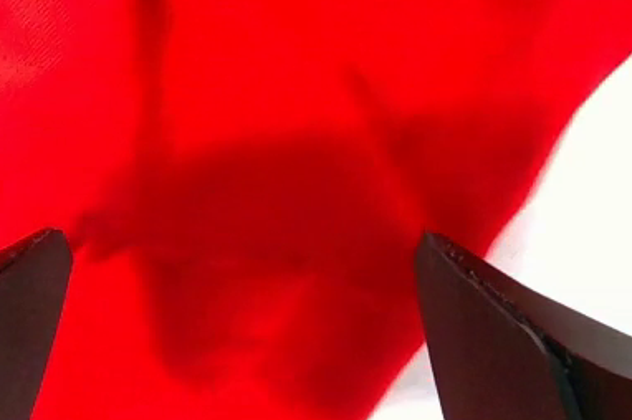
| remaining gripper advance to the red cloth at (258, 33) | 41 millimeters |
| TCP lateral offset to the red cloth | right: 4 millimeters |
